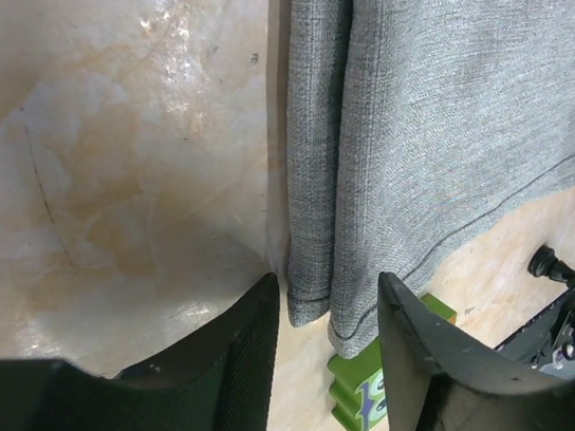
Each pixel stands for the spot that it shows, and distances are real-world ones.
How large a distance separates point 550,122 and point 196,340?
0.208 m

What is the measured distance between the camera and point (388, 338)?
11.4 cm

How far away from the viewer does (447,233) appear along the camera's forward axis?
7.90 inches

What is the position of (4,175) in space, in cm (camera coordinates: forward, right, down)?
(9.2, -5.4, -0.8)

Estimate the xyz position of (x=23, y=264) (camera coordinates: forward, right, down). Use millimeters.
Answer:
(102, -56, 11)

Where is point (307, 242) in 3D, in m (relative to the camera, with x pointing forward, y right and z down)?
(0.141, 0.006, 0.008)

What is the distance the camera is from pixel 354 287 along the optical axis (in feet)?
0.504

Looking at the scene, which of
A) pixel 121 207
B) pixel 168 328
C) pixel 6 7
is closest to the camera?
pixel 6 7

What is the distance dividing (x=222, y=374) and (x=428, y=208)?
129 mm

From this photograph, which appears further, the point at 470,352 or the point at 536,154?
the point at 536,154

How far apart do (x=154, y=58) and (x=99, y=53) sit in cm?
1.1

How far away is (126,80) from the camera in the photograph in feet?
0.317

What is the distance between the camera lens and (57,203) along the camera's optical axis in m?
0.100

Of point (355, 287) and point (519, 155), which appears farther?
point (519, 155)

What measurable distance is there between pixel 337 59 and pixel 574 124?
0.620 feet

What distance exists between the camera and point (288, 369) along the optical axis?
18.3cm

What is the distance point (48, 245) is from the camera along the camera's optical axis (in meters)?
0.103

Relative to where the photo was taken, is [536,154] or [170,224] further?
[536,154]

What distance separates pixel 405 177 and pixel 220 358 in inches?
4.04

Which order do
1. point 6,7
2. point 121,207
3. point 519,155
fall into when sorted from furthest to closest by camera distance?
point 519,155
point 121,207
point 6,7

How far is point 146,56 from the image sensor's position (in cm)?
9.7

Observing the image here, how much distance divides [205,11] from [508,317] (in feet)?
1.097

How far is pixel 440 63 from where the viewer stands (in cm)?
14.5
